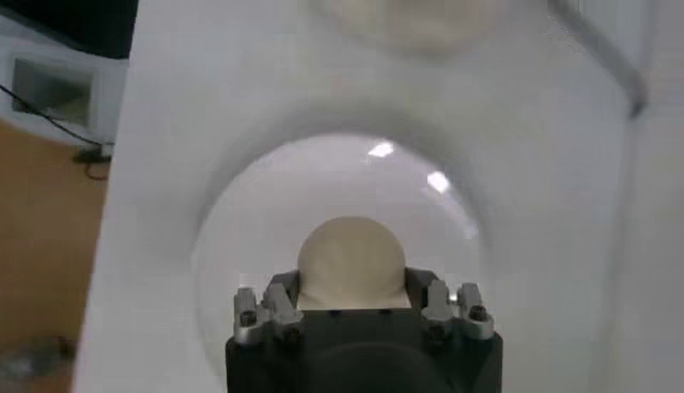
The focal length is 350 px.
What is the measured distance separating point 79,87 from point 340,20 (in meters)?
0.864

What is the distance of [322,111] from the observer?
1.291 feet

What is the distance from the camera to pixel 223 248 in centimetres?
36.2

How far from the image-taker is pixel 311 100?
39.2 centimetres

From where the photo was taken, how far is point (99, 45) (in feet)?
2.600

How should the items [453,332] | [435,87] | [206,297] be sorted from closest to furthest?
[453,332] < [206,297] < [435,87]

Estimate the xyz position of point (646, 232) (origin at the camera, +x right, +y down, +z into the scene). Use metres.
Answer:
(0.377, 0.037, 0.435)

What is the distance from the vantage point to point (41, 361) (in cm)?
100.6

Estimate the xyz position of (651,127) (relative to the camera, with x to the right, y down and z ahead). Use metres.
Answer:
(0.381, -0.093, 0.432)

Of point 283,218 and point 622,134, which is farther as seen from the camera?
point 622,134

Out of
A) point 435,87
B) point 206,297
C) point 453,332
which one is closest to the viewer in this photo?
point 453,332

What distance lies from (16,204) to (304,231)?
3.701ft

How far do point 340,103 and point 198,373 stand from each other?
1.088ft

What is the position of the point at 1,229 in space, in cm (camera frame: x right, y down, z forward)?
(-100.8, 7.7, 102.7)

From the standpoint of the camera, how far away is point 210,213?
351 mm

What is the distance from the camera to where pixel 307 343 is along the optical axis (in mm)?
152

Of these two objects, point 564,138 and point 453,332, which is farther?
point 564,138

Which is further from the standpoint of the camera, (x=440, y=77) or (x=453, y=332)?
(x=440, y=77)

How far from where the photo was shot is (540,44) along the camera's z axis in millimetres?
424

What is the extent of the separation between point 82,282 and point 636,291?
1325 mm

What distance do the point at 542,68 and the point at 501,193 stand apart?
161 mm

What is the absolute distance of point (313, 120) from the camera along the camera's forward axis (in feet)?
1.287

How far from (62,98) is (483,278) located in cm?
112.0
